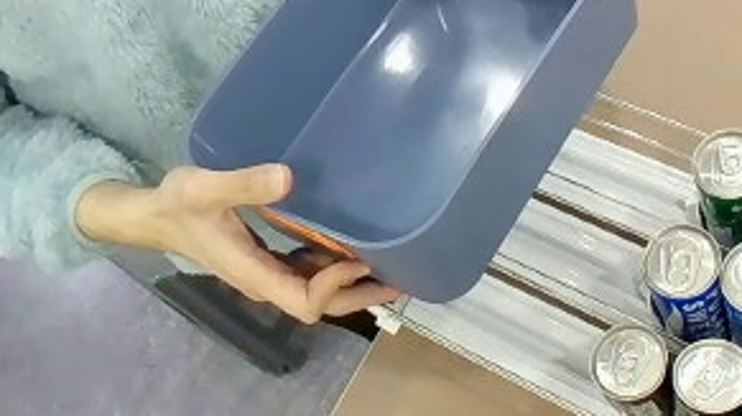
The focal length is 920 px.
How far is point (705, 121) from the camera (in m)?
0.760
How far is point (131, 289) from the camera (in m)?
2.030
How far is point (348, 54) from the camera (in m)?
0.643
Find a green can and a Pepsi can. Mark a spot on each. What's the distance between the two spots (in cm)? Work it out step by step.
Green can: pixel (733, 156), depth ≈ 54.4 cm
Pepsi can: pixel (682, 259), depth ≈ 58.4 cm
Difference in the image plane ≈ 6.6 cm
Depth difference = 58.4 − 54.4 = 4.0 cm
Straight-line distance = √(difference in the image plane² + depth difference²) = √(6.6² + 4.0²) = 7.7 cm
